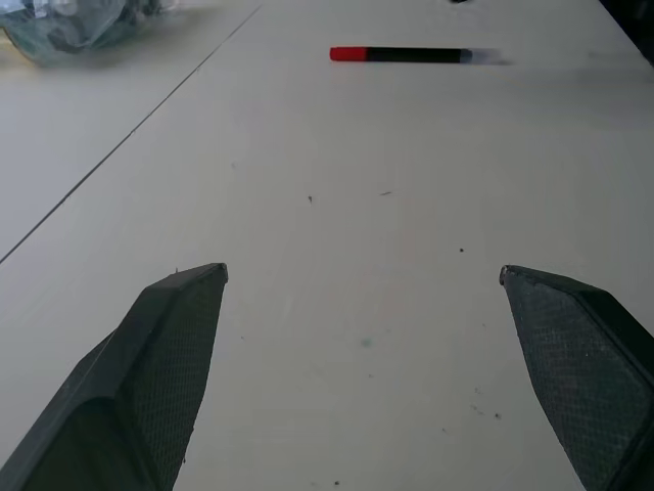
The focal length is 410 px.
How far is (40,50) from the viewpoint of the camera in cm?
34.2

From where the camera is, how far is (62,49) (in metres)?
0.342

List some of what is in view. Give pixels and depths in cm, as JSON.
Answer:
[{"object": "marker", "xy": [409, 53], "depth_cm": 33.2}]

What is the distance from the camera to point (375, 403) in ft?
0.463

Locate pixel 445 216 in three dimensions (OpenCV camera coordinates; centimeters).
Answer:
(6.0, -1.5, 20.3)

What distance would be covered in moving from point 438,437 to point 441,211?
114 millimetres

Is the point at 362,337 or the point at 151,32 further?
the point at 151,32

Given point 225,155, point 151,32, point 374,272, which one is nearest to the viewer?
point 374,272

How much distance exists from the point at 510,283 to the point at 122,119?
297 mm

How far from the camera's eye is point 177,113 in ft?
0.973

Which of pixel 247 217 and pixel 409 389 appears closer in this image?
pixel 409 389

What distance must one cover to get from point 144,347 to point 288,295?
115mm

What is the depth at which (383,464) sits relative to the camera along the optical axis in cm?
12.6

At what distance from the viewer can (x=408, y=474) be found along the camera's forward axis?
122 mm

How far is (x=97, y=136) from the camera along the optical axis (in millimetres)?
282

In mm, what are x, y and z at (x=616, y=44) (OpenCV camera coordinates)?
(249, -174, 343)

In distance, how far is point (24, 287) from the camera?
190 millimetres

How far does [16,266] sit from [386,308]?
18.5cm
